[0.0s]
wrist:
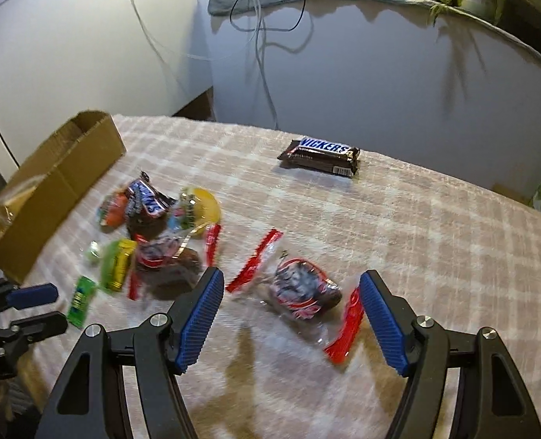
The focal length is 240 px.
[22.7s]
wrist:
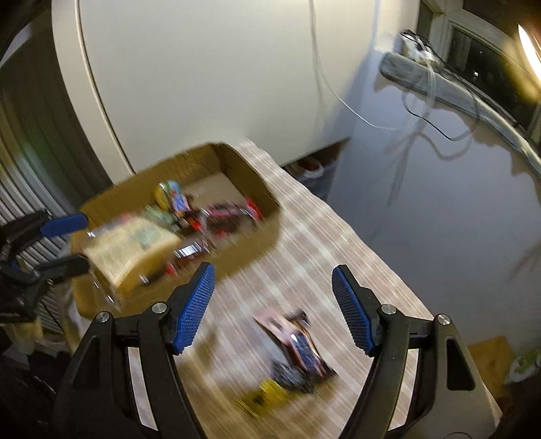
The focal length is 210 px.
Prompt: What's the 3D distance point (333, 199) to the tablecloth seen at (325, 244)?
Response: That's roughly 68.5 cm.

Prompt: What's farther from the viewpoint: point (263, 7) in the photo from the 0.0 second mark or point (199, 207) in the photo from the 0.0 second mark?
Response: Point (263, 7) in the photo from the 0.0 second mark is deeper.

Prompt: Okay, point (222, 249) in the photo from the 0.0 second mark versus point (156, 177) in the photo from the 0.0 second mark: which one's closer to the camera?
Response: Going with point (222, 249) in the photo from the 0.0 second mark.

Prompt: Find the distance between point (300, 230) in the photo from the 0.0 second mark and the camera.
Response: About 19.3 cm from the camera.

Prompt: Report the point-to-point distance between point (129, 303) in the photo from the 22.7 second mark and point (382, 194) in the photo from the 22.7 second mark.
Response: Just about 73.4 cm.

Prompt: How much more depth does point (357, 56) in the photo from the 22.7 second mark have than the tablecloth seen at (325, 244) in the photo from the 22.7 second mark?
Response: 14.2 cm.

